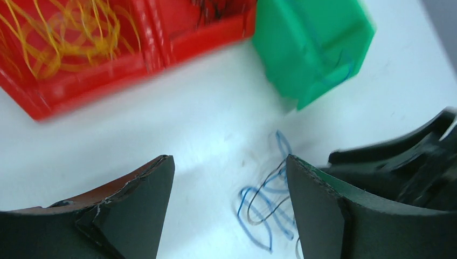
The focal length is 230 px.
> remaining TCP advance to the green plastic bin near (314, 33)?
I'd say 0.252 m.
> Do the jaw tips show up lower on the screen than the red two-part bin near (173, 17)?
Yes.
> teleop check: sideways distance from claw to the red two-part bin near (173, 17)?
Estimate: 0.067 m left.
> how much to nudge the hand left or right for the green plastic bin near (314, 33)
That's 0.130 m right.
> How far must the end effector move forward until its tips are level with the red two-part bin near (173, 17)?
The red two-part bin near (173, 17): 0.211 m.
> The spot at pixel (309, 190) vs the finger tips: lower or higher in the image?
The spot at pixel (309, 190) is lower in the image.
